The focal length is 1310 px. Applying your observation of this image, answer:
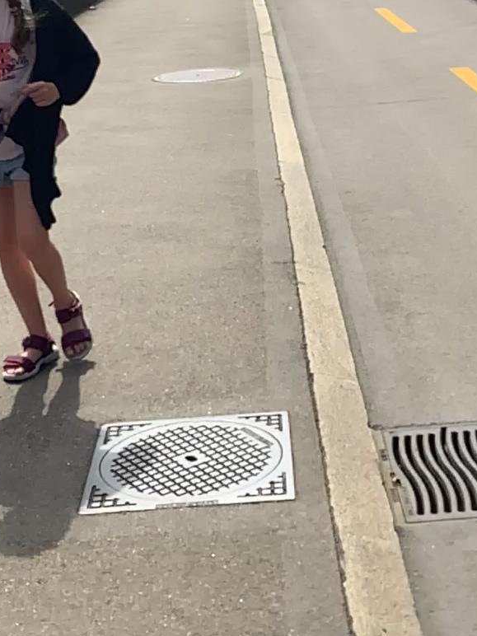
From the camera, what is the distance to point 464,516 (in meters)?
3.18

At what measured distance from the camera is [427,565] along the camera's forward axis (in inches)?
117

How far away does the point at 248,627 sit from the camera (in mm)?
2680

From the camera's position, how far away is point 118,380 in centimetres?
407

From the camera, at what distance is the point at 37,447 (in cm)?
351

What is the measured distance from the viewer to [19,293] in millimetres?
3942

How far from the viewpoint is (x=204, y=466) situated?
3.37 meters

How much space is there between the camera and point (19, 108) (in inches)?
148

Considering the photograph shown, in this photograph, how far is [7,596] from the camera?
2.84 metres
